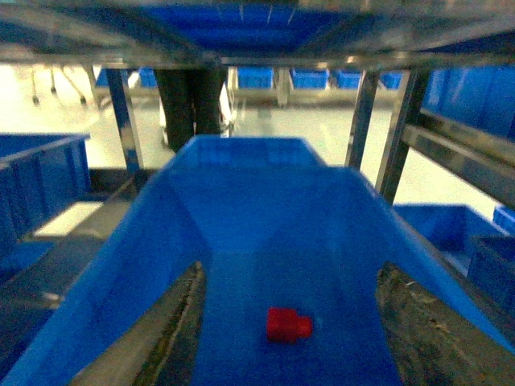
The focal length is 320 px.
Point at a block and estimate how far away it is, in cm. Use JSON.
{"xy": [288, 325], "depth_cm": 41.0}
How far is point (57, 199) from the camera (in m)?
0.819
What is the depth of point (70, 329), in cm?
24.2
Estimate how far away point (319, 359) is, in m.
0.397
